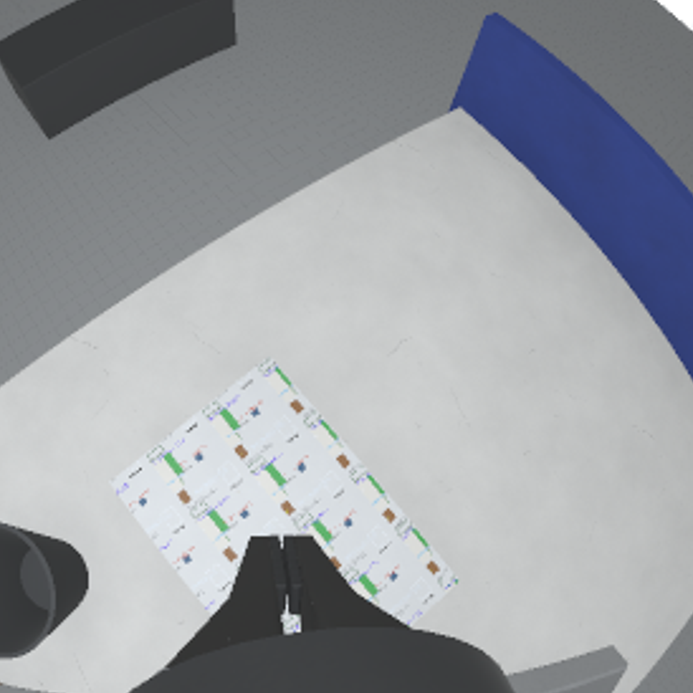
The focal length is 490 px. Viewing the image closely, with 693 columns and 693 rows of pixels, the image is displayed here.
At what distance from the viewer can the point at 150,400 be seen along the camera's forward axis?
0.340m

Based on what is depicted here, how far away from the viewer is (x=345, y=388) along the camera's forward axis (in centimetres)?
36.8

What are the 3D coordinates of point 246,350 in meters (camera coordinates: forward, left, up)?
(0.365, 0.075, -0.003)

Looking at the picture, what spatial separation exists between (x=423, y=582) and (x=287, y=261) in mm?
267

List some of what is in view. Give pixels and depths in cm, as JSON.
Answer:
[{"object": "cup", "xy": [8, 588], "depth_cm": 25.4}, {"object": "book", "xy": [276, 486], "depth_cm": 32.0}]

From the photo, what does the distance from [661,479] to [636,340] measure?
0.436 ft

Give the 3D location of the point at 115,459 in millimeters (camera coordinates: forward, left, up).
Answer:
(321, 166, -81)

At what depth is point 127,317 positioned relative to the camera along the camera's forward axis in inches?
14.11

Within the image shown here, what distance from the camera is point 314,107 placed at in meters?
1.557

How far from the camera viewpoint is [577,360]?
1.356ft

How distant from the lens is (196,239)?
4.306 ft

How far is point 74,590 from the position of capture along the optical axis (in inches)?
9.67

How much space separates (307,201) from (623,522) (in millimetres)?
395

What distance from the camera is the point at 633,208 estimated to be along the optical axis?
0.401 m

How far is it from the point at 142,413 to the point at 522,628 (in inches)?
13.38
